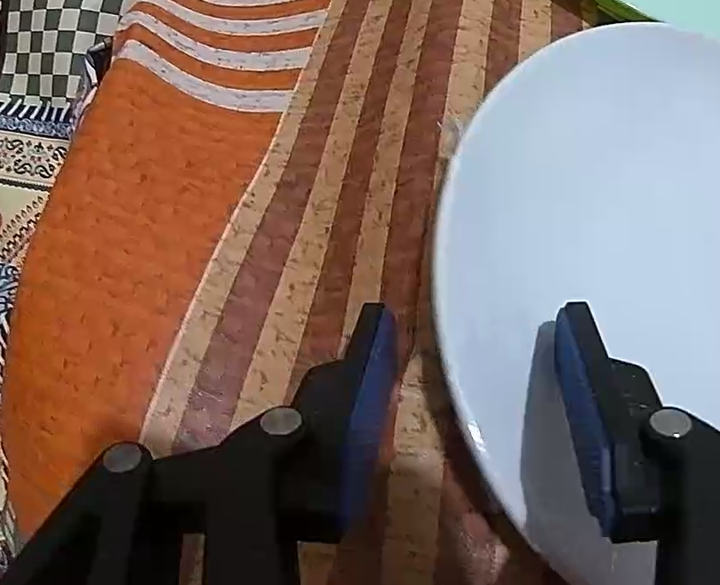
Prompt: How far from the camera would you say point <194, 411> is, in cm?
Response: 13.6 centimetres.

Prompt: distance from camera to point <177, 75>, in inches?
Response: 7.7 inches.

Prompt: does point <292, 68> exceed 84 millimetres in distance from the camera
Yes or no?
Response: Yes.

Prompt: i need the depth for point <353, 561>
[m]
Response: 0.110 metres.

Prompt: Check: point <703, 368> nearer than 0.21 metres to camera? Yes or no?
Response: Yes.

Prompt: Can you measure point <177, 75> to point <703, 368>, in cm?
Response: 20.6 centimetres.

